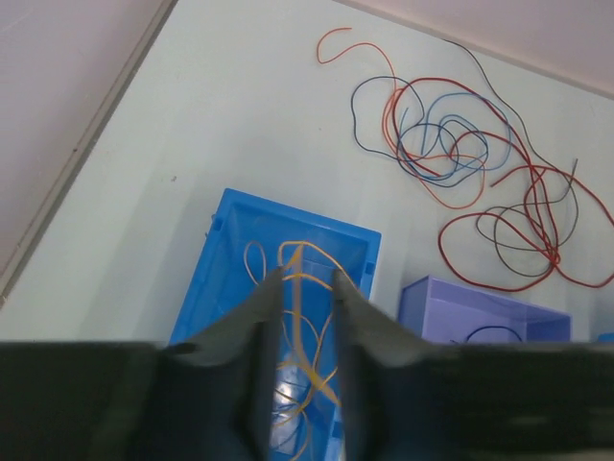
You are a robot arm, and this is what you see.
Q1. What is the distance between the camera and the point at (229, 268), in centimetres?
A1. 42.6 centimetres.

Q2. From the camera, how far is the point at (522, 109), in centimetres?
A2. 58.1 centimetres.

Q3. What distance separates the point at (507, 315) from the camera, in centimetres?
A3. 44.8 centimetres.

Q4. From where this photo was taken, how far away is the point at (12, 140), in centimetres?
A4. 38.5 centimetres.

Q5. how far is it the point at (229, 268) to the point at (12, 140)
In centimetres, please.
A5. 25.9 centimetres.

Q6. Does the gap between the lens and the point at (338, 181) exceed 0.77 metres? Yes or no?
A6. No.

